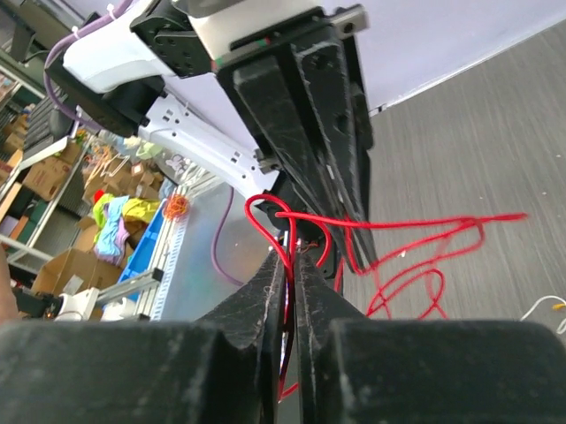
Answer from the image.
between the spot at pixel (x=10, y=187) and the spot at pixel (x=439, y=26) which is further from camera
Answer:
spot at pixel (x=10, y=187)
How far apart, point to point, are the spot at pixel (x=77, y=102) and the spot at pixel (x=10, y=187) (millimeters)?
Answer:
3494
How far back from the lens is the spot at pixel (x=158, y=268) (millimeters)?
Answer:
965
